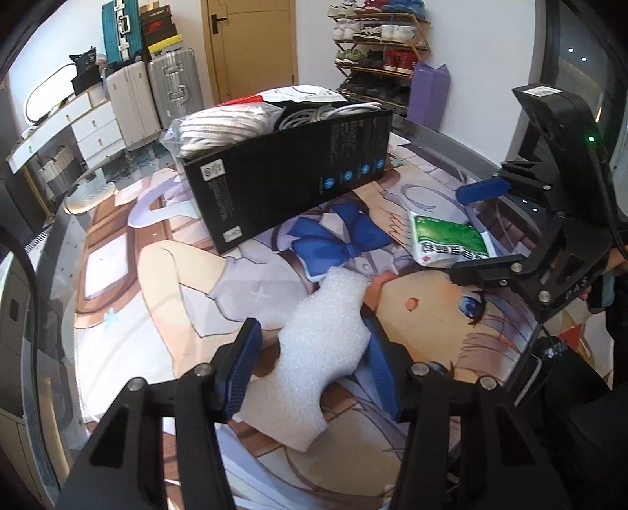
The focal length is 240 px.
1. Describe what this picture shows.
A gripper reaches toward a piece of white foam on a table with an anime-style printed cover, with a black box of cables and a small green and white packet nearby and luggage and a shoe rack in the background.
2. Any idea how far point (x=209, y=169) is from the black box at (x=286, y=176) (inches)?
My estimate is 2.2 inches.
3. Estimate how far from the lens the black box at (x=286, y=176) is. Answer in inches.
Looks like 6.2 inches.
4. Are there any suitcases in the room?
Yes, near the back wall
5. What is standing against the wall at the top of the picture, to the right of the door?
A rack of shoes
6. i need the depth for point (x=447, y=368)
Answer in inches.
It's 4.4 inches away.
